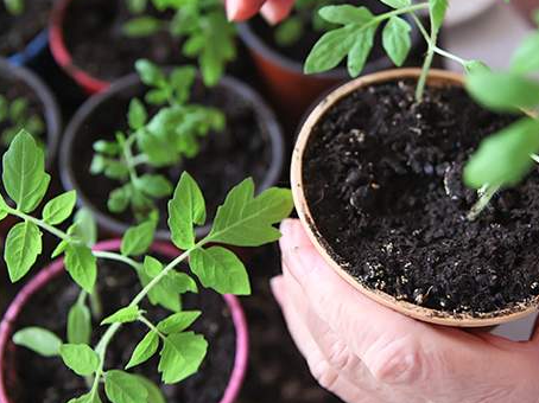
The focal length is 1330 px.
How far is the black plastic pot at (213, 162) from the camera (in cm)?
54.9
